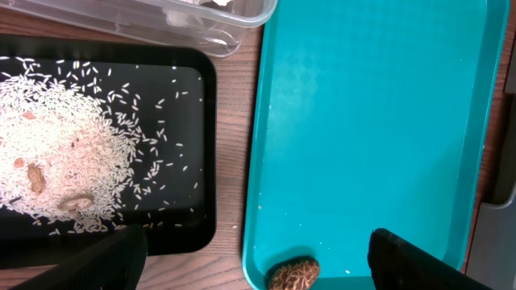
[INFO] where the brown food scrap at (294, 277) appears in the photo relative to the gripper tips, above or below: below
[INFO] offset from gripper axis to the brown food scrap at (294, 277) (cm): right: 4, down: 18
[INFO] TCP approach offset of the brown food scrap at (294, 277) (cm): 12
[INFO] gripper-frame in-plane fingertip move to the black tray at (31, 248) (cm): left: 21, down: 12
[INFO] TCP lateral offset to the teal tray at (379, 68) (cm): right: 14
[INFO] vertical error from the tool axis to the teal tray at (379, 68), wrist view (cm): up: 2
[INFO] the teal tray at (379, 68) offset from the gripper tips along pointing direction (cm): 25
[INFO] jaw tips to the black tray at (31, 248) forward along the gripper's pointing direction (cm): 10
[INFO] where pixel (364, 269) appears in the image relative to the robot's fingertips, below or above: below
